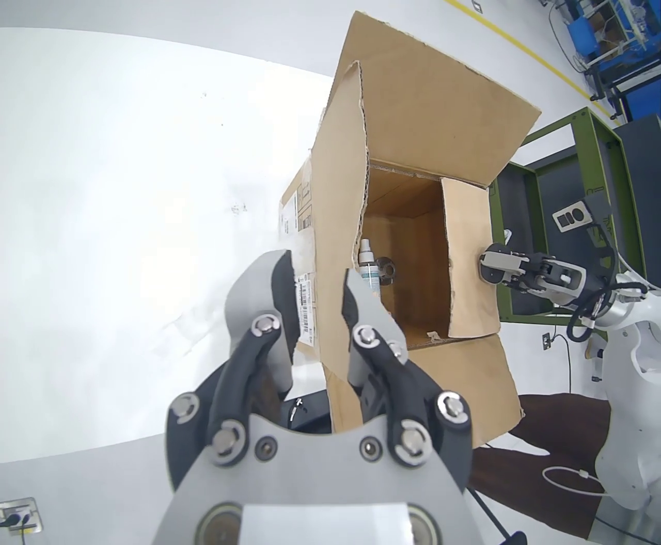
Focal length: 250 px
Query: Is pixel x=182, y=97 nearer to the point the photo was taken from than pixel x=522, y=177?
Result: yes
Query: nearer the camera? pixel x=132, y=364 or pixel x=473, y=44
Result: pixel x=132, y=364
Query: Is pixel x=113, y=255 nearer to the camera than pixel x=518, y=364, or the other way round?
Result: pixel x=113, y=255
Query: I want to know how far pixel x=518, y=364 is from pixel x=182, y=97. Roughly is fine.
Result: 2266 millimeters
Query: Between pixel x=522, y=177 and pixel x=473, y=44, what's the distance? Roughly is fine.
Result: 1664 millimeters
